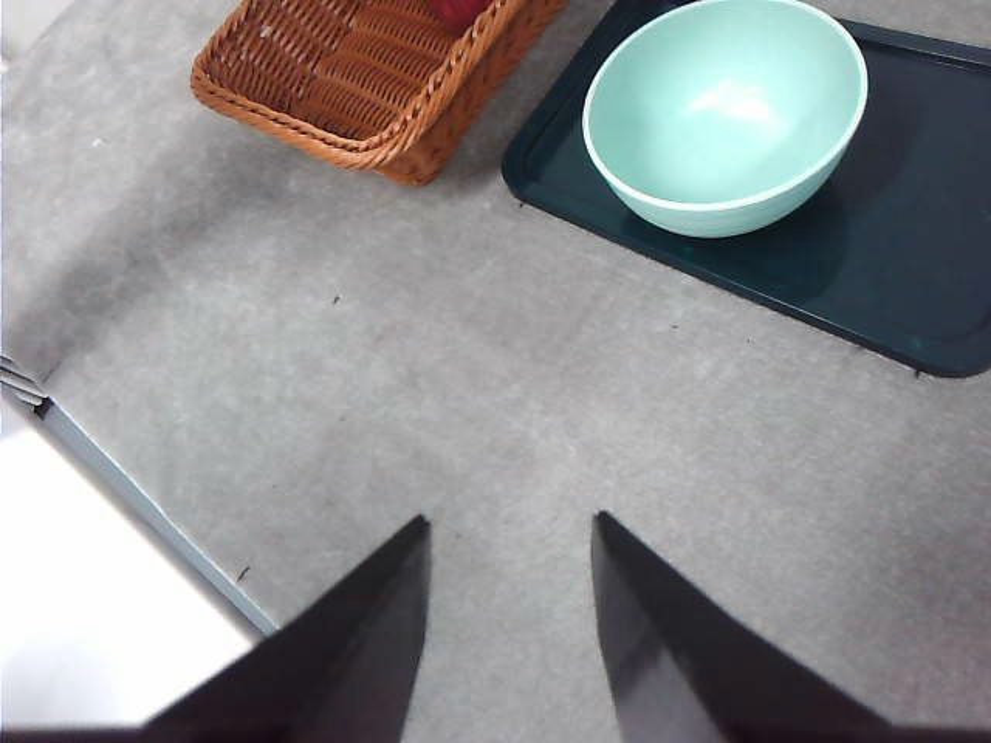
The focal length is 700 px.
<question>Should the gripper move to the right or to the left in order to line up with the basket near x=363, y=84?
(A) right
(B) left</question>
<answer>(B) left</answer>
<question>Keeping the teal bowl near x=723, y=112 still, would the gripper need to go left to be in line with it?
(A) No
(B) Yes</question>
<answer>(A) No</answer>
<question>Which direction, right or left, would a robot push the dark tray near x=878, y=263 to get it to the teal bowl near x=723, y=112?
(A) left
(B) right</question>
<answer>(A) left</answer>
